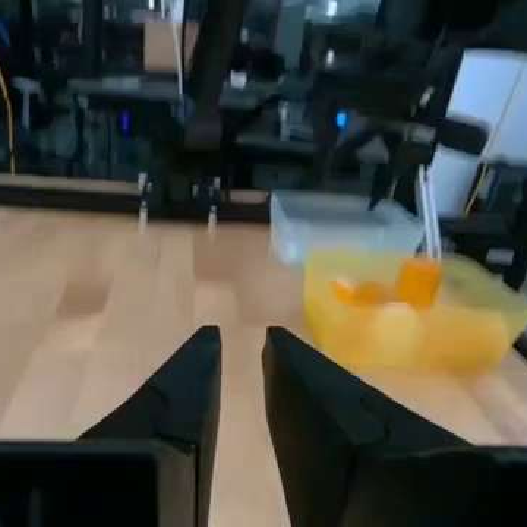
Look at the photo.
gap fingertips the yellow bin at (454, 337)	0.377m.
